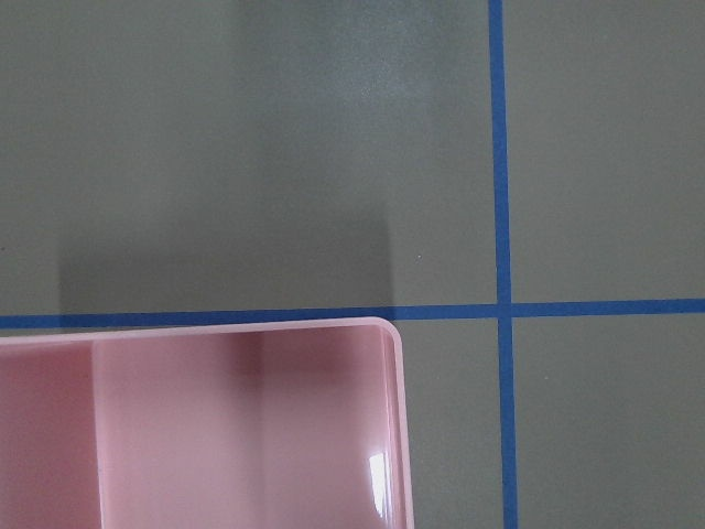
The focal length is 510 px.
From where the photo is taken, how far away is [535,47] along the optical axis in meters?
0.374

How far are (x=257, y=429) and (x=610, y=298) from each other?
0.276 m

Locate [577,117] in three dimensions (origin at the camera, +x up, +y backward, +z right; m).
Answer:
(0.106, -0.371, 0.163)

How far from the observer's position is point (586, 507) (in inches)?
14.45

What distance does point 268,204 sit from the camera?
0.385m

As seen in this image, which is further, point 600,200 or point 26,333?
point 26,333

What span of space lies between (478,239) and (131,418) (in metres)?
0.294

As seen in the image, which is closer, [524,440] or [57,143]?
[524,440]

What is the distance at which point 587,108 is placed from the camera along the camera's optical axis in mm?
371

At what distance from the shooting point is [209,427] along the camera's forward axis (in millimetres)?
382

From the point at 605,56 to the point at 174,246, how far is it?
349mm

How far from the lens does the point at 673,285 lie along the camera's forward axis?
0.365m

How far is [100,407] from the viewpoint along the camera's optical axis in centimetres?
38.9

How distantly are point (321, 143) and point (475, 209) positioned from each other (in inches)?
4.92

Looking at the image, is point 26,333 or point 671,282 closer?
point 671,282

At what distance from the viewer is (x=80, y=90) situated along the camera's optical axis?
0.395 metres

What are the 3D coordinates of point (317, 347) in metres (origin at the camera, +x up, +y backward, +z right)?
(-0.063, -0.379, -0.027)

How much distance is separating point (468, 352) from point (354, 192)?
14.5 centimetres

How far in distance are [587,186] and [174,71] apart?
1.055ft

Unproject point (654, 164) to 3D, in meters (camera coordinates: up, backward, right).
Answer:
(0.071, -0.367, 0.217)

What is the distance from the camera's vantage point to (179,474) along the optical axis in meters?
0.383
